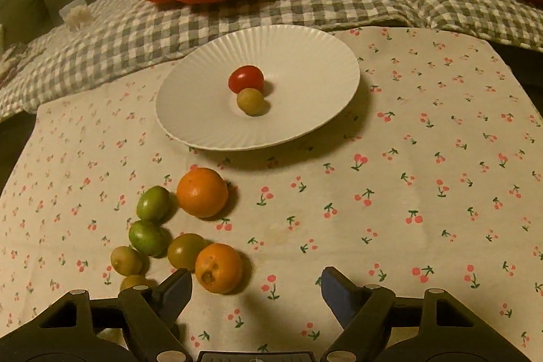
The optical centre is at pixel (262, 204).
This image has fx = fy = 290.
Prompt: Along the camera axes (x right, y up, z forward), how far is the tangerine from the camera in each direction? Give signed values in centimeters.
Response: -2.6, -4.3, 19.0

